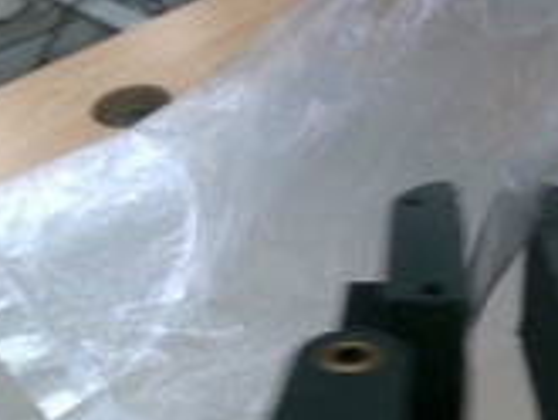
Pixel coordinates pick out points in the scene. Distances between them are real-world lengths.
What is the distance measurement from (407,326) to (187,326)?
0.078 m

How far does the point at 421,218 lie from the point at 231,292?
0.061 metres

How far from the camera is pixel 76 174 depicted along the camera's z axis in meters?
0.179

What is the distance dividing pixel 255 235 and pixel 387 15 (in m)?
0.050

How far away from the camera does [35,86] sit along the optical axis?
1.738ft

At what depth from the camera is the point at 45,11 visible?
6.629 feet

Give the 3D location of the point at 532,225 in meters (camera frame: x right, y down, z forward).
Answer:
(0.036, 0.002, 0.099)

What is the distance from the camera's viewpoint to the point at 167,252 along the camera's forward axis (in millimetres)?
163

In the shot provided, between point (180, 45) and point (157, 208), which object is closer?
point (157, 208)

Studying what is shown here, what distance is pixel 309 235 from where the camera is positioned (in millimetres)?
145

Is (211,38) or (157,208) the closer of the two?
(157,208)

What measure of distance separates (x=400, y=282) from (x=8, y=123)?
45.5 centimetres

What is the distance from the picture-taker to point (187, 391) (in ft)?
0.469

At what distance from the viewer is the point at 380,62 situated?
13.8 centimetres

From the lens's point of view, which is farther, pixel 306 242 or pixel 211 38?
pixel 211 38

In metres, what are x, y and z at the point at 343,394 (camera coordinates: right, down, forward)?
(0.006, 0.017, 0.068)

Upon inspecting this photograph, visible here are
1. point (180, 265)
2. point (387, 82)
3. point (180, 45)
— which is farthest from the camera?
point (180, 45)

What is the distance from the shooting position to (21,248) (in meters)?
0.167

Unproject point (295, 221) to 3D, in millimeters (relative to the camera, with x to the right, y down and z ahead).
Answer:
(4, 2, 148)

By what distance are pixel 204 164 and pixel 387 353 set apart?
10.2 centimetres

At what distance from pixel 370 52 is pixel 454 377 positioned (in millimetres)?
78

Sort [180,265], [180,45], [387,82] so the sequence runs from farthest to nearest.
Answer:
[180,45], [180,265], [387,82]

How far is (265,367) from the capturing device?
143 mm
